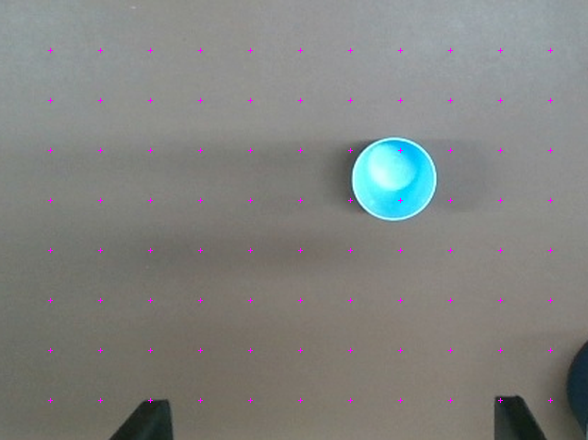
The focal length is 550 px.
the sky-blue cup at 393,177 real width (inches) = 3
